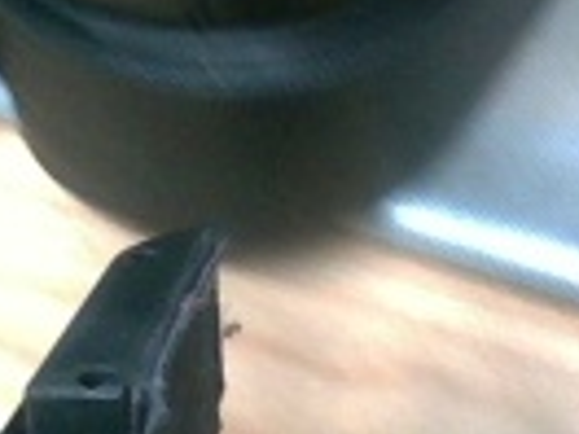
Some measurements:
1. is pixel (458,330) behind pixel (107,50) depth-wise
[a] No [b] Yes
[b] Yes
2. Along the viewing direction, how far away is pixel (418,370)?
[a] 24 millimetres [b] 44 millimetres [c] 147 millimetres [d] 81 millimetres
[c] 147 millimetres
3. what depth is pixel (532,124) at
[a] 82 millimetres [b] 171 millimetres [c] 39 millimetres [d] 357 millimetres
[b] 171 millimetres
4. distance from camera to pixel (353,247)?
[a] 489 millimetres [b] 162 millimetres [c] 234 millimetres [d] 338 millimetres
[b] 162 millimetres
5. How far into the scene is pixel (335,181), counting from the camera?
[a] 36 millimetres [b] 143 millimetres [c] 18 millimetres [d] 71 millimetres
[b] 143 millimetres
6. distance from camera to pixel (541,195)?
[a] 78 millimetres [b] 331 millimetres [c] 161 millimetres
[c] 161 millimetres
